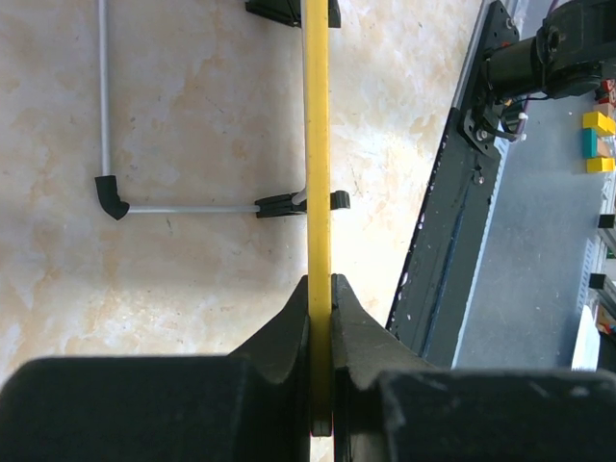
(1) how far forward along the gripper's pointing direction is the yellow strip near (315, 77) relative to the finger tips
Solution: 1.5cm
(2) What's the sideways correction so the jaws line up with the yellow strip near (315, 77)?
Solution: 0.2cm left
